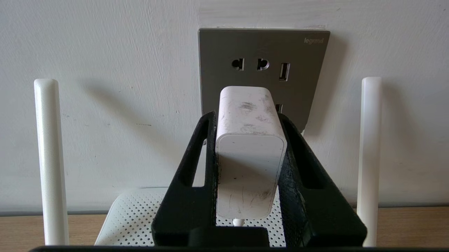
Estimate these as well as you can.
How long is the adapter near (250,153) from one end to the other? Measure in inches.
About 3 in, I think.

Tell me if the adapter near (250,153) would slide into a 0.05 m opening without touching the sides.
yes

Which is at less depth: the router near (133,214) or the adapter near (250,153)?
That would be the adapter.

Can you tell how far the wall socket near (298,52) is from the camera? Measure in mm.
I'd estimate 159 mm.

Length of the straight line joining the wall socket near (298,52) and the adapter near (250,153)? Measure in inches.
approx 4 in

